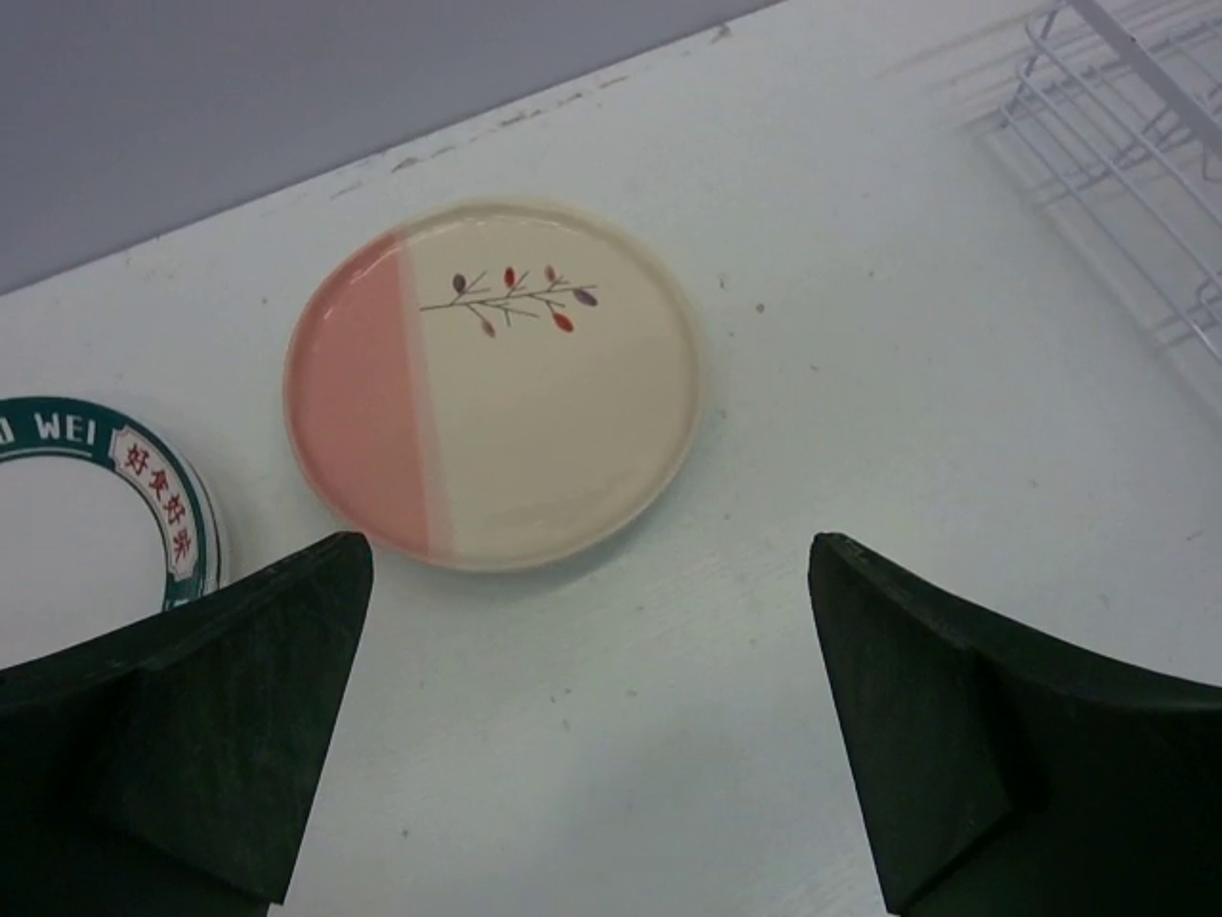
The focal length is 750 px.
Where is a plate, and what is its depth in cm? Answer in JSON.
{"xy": [493, 371], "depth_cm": 40.9}
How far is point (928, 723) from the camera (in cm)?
9.4
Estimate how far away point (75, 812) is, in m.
0.070
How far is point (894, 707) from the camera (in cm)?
10.6
